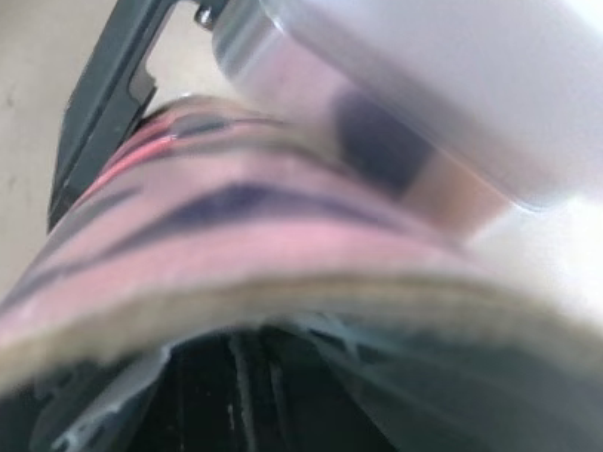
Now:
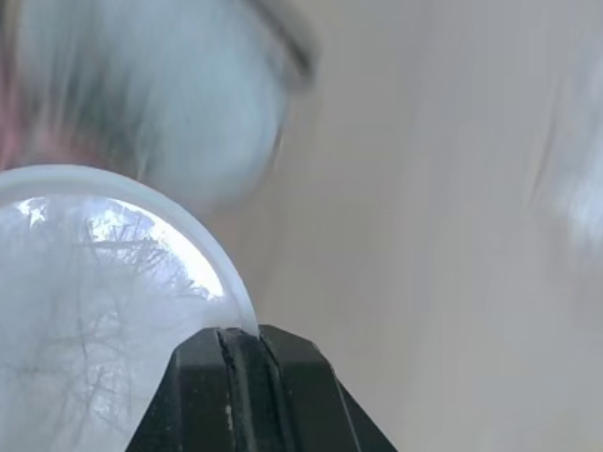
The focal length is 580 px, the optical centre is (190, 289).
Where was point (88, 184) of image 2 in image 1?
moved
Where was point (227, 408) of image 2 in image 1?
on the gripper
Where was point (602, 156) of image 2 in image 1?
out of view
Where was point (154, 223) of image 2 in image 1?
moved
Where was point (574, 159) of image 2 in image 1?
out of view
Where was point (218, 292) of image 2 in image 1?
moved
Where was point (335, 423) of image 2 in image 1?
on the gripper
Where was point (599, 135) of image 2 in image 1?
out of view
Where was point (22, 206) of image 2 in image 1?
moved
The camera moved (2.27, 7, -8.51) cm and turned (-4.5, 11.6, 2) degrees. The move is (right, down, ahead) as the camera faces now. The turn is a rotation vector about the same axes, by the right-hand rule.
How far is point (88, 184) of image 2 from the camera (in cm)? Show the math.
Same point in image 1: it moved, so can't triangulate
Depth ≈ 10.7 cm
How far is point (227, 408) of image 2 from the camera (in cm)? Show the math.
Same point in image 1: it moves with the camera, so can't triangulate
Depth ≈ 6.8 cm
